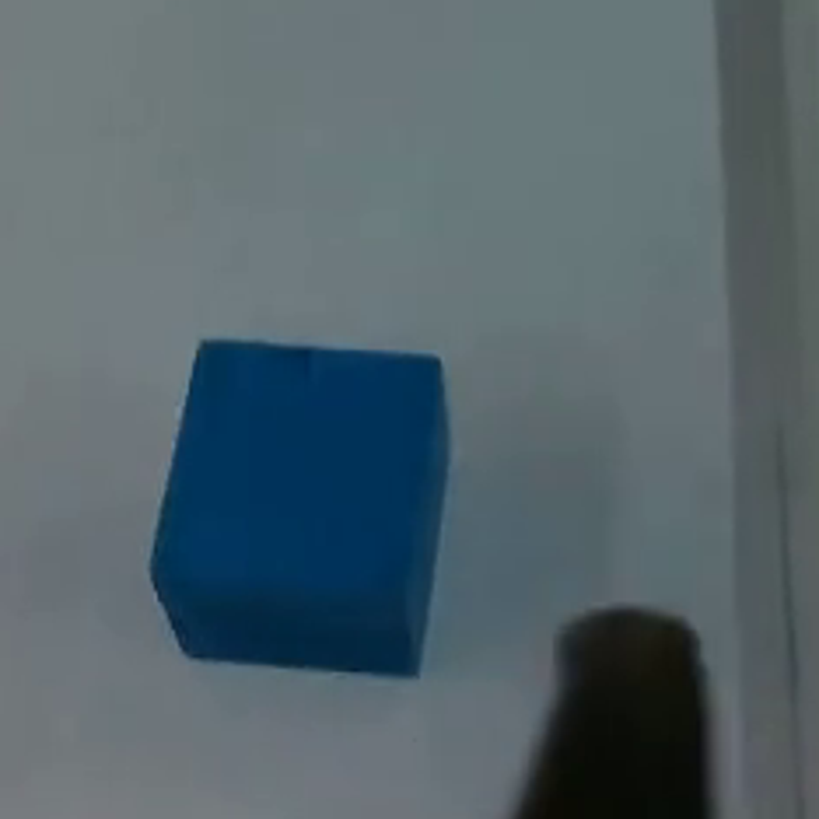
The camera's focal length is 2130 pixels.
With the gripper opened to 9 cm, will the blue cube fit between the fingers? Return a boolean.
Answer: True
